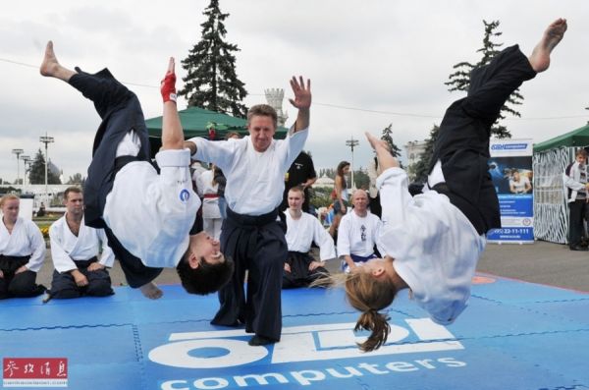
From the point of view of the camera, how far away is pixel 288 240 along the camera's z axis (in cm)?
757

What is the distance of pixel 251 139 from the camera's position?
185 inches

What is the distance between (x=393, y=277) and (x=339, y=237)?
15.4ft

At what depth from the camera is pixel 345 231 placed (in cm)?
760

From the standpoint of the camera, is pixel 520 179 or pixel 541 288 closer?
pixel 541 288

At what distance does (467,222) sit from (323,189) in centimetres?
3829

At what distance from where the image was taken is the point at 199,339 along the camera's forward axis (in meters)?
4.72

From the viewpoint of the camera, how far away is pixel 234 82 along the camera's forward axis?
2917 centimetres

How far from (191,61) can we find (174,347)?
2651cm

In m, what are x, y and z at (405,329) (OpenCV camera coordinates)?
(0.98, 1.18, 4.92)

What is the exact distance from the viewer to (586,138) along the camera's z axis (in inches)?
464

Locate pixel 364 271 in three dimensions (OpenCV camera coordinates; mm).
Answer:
(359, 392, 2863)

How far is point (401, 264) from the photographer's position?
9.14 ft

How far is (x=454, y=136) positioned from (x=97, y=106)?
235cm

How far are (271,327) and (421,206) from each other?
6.86 ft

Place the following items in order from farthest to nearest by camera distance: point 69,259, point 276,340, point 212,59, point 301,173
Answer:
1. point 212,59
2. point 301,173
3. point 69,259
4. point 276,340

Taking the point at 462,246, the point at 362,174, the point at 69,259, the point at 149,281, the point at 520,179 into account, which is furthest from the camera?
the point at 362,174

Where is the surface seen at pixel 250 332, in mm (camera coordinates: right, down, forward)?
(-381, 1199, 4879)

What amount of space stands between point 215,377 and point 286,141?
1938 millimetres

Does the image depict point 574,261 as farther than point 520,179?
No

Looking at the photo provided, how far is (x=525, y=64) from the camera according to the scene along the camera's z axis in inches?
141

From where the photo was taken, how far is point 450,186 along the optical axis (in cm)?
322
